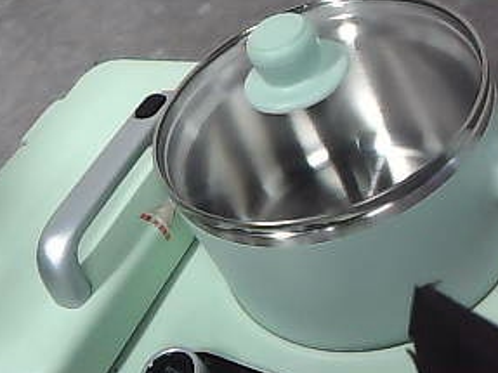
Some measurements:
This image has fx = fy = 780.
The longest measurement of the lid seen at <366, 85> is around 6.0 in.
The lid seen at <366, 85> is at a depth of 13.6 in.
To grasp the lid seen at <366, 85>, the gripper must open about 3.8 in.
